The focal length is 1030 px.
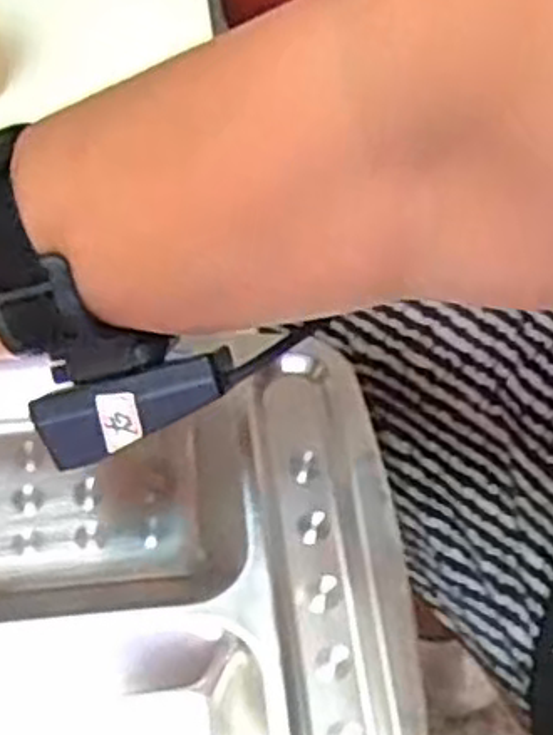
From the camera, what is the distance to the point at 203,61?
0.29 metres

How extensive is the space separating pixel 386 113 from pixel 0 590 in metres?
0.25

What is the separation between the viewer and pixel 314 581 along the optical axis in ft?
1.30

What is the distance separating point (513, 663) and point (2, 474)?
0.844 feet

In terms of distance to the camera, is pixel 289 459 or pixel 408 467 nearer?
pixel 289 459

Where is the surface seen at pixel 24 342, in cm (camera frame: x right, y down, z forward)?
(-8.2, -0.8, 33.2)

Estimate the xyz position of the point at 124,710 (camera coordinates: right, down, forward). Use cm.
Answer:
(-5.7, 12.9, 38.0)

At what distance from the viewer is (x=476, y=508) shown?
0.48 meters

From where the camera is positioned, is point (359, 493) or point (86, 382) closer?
point (86, 382)

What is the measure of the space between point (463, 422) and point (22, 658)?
0.22m

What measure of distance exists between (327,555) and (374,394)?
4.28 inches

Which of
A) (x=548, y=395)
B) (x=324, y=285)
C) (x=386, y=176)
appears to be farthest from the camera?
(x=548, y=395)

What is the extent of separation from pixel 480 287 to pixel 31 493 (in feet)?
0.73

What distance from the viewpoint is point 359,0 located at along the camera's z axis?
0.27 m

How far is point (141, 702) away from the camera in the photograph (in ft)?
1.25

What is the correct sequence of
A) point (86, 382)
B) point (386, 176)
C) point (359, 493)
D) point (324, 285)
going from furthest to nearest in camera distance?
1. point (359, 493)
2. point (86, 382)
3. point (324, 285)
4. point (386, 176)

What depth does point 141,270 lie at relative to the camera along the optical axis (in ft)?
1.02

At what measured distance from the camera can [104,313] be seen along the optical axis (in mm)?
328

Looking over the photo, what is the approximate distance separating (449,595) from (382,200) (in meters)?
0.28

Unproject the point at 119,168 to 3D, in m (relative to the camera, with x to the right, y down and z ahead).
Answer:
(-0.045, -0.056, 0.294)

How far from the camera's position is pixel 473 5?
248 millimetres

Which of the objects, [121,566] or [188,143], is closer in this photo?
[188,143]

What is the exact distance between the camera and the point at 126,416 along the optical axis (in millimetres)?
352
